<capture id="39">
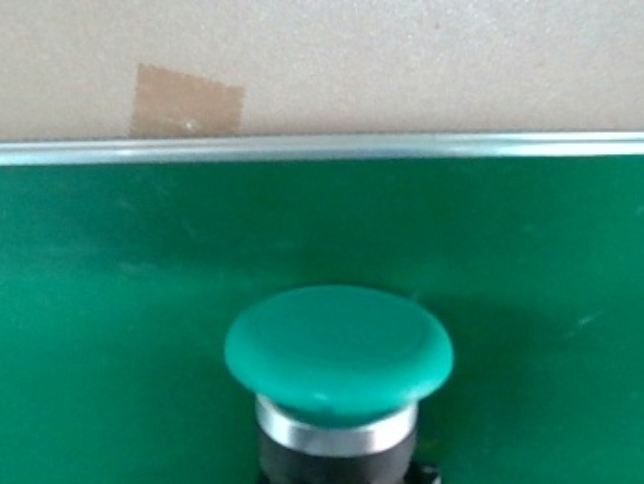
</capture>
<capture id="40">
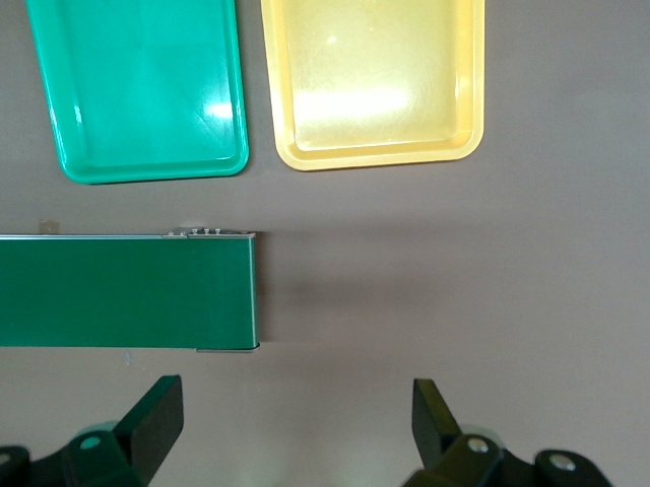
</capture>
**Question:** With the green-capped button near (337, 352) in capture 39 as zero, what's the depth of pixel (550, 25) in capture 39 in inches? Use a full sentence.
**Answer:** Along the optical axis, pixel (550, 25) in capture 39 is offset behind the green-capped button near (337, 352) in capture 39 by 2.6 in.

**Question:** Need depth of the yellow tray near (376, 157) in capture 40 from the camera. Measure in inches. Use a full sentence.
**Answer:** The z-distance from the camera to the yellow tray near (376, 157) in capture 40 is 20.1 in.

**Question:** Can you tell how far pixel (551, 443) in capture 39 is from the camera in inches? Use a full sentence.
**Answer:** In camera coordinates, pixel (551, 443) in capture 39 has a depth of 5.5 in.

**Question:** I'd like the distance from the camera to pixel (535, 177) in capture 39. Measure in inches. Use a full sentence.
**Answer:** Pixel (535, 177) in capture 39 is at a depth of 5.0 in.

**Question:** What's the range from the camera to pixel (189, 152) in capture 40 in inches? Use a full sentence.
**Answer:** Pixel (189, 152) in capture 40 appears at a camera distance of 21.0 in.

